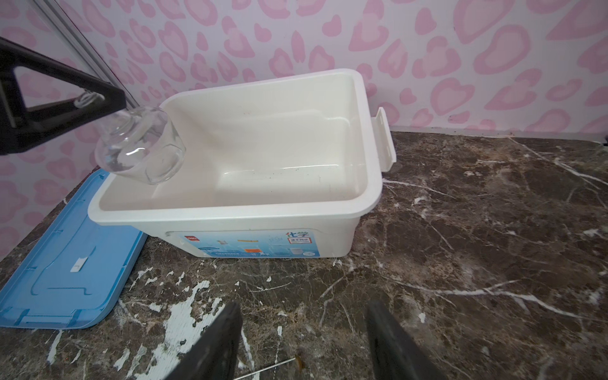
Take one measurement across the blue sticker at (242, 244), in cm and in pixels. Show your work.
Physical span ≈ 17.9 cm
Opposite edges: (193, 245), (316, 243)
Span in pixels = √((316 - 193)² + (245 - 243)²) = 123 px
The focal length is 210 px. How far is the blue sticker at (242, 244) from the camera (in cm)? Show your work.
Depth = focal length · physical span / span in pixels = 210 · 17.9 / 123 = 30.6 cm
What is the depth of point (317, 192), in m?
0.409
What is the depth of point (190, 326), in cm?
31.6
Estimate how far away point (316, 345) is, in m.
0.277
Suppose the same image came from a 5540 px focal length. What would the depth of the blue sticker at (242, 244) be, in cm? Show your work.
Depth = focal length · physical span / span in pixels = 5540 · 17.9 / 123 = 806.2 cm
